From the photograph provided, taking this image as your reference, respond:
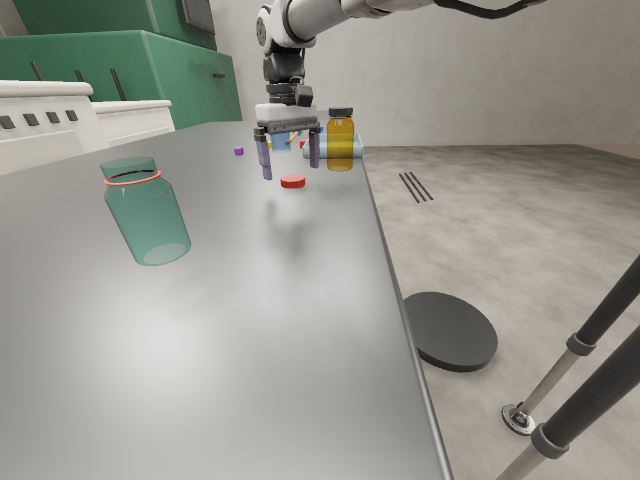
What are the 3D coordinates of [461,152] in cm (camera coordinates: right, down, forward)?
(253.4, -156.7, 449.4)

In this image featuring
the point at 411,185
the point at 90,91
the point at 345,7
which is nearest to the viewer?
the point at 345,7

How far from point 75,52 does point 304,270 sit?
12.069 ft

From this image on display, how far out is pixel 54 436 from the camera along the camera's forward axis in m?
0.155

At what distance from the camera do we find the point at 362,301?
24.7cm

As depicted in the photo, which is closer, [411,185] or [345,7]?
[345,7]

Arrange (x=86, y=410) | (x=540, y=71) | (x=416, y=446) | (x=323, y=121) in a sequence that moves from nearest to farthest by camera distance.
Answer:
1. (x=416, y=446)
2. (x=86, y=410)
3. (x=323, y=121)
4. (x=540, y=71)

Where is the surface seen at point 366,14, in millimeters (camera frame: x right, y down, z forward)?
(47, -229, 255)

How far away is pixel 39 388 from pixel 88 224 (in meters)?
0.316

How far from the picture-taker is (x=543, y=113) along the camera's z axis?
4637 millimetres

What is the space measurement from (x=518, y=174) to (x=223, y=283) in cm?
420.8

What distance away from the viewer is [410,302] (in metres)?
1.341

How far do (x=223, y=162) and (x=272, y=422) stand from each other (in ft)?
2.382

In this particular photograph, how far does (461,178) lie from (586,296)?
2171 mm

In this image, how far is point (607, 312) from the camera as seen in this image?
589 millimetres

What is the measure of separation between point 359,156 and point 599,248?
2212 millimetres

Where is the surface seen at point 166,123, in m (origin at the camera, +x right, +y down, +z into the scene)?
(-1.285, -0.975, 2.101)

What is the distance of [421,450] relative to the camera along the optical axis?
0.475 feet

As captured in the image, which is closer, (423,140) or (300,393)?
(300,393)

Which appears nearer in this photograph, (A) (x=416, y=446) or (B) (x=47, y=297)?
(A) (x=416, y=446)

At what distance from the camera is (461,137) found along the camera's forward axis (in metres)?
4.949

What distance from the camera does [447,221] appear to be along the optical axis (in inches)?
87.96

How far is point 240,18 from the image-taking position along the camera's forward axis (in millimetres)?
4266
